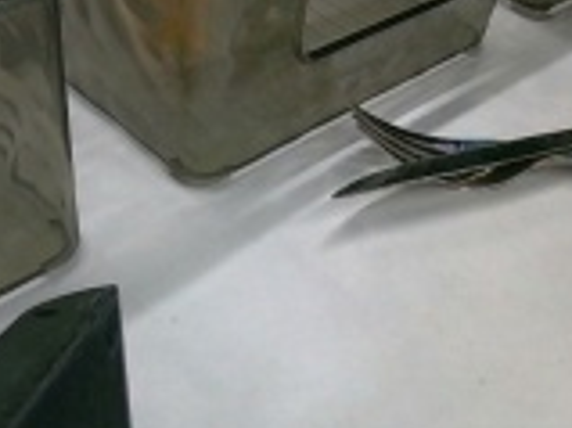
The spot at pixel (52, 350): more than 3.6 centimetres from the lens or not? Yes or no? Yes
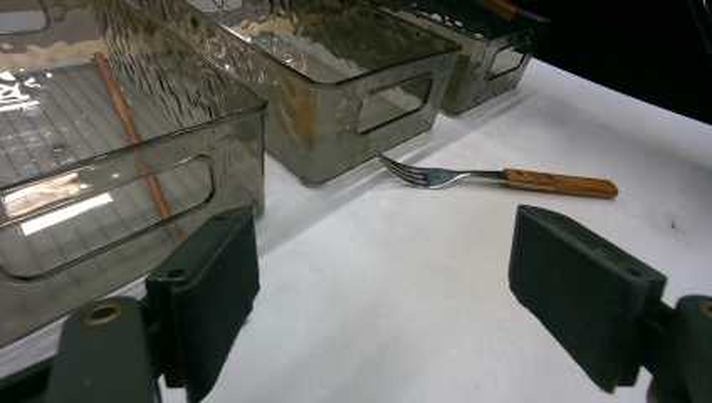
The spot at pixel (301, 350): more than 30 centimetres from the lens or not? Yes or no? No
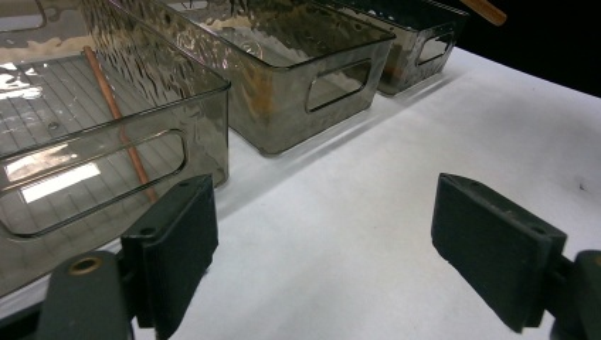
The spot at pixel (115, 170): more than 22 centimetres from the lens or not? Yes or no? No
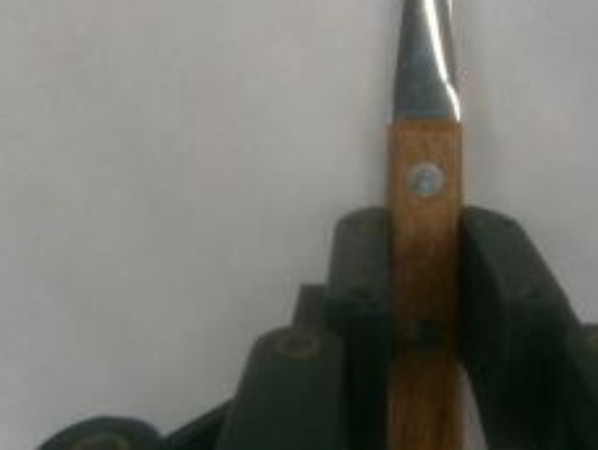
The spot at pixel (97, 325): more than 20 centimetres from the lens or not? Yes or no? No
